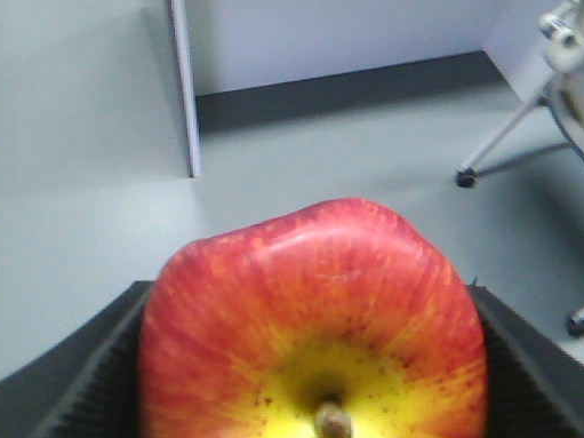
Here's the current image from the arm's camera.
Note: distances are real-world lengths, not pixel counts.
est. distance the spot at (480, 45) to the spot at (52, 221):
1.51 meters.
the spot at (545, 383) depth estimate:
0.09 meters.
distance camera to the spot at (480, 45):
1.97 meters.
